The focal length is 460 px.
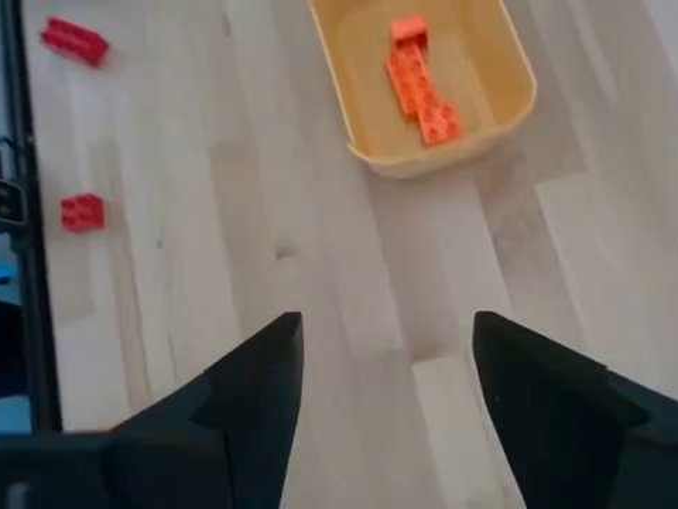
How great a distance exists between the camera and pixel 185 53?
18.91 inches

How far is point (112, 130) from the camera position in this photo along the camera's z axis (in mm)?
481

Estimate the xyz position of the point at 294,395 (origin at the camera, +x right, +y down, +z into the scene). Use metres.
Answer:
(-0.009, 0.028, 0.091)

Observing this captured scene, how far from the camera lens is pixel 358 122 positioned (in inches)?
16.66

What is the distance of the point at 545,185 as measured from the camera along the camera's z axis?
1.281 feet

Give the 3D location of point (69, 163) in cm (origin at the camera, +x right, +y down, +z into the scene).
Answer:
(-28.5, -9.7, 48.4)

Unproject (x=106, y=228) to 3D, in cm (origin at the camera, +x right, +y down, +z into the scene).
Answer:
(-23.5, -2.6, 46.2)

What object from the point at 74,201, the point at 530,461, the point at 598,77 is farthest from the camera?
the point at 74,201

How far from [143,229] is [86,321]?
10.5 centimetres

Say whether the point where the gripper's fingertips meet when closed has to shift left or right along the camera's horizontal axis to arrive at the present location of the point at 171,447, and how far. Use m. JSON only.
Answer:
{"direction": "left", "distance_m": 0.028}

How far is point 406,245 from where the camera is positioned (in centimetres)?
40.4

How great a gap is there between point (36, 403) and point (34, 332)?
0.068m

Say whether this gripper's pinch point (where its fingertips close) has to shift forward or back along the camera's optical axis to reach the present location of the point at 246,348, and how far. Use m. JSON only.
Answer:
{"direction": "back", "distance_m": 0.029}

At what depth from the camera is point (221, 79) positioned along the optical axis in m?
0.467

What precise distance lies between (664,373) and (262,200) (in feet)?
1.222

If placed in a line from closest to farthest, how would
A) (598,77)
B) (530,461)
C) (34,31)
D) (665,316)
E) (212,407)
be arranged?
(212,407), (530,461), (665,316), (598,77), (34,31)

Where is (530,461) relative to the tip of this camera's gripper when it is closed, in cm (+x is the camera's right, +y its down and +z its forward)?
(2.1, 2.0, -2.8)

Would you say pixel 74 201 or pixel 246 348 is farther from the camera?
pixel 74 201

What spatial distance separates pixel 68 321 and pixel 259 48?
33.4 centimetres

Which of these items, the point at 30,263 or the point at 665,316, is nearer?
the point at 665,316

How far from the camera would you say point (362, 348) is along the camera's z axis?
0.397m

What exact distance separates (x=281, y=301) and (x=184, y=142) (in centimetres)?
19.4

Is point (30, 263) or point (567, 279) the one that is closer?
point (567, 279)

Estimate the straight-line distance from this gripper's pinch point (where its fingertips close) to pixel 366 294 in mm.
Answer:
295

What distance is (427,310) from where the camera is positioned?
392 millimetres

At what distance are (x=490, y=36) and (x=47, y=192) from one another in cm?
46.3

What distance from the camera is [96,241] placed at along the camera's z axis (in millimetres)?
462
